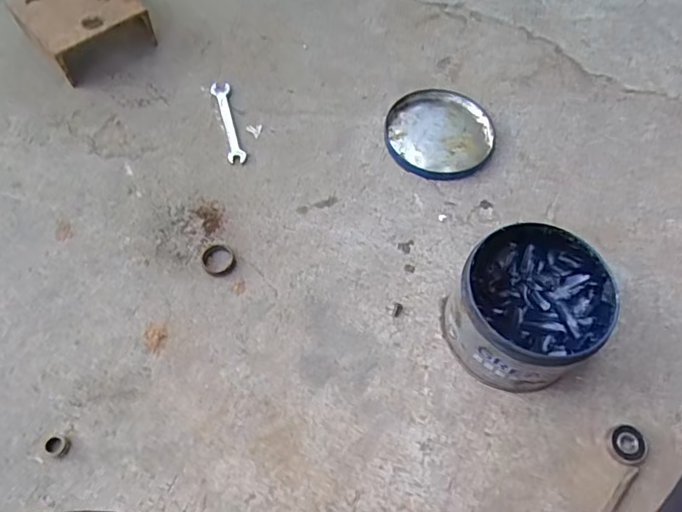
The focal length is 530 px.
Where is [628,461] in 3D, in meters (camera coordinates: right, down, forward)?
(0.240, 0.171, 0.446)

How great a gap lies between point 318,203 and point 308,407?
0.698ft

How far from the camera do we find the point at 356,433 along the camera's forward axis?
455 millimetres

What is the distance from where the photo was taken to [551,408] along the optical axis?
0.470 m

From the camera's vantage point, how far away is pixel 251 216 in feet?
1.823

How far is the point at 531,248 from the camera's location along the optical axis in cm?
48.2

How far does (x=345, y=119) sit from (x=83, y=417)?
40.4 centimetres

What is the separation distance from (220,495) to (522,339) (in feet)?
0.919

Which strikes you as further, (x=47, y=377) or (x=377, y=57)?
(x=377, y=57)

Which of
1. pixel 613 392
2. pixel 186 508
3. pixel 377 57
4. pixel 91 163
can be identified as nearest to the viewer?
pixel 186 508

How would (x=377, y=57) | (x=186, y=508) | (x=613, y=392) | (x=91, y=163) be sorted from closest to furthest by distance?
1. (x=186, y=508)
2. (x=613, y=392)
3. (x=91, y=163)
4. (x=377, y=57)

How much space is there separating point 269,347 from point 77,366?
0.169 meters

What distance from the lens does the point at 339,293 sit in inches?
20.32

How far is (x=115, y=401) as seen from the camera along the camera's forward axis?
461 millimetres

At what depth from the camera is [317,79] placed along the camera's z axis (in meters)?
0.651

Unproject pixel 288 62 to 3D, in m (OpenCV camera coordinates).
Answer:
(-0.065, -0.237, 0.656)

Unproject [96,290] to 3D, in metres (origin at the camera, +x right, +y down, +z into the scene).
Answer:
(-0.233, 0.033, 0.509)

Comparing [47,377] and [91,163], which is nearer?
[47,377]

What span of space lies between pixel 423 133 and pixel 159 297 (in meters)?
0.336

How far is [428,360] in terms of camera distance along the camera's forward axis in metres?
0.488

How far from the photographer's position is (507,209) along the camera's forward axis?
0.570 meters

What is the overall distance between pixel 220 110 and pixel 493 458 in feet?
1.515

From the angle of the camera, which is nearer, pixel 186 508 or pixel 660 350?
pixel 186 508
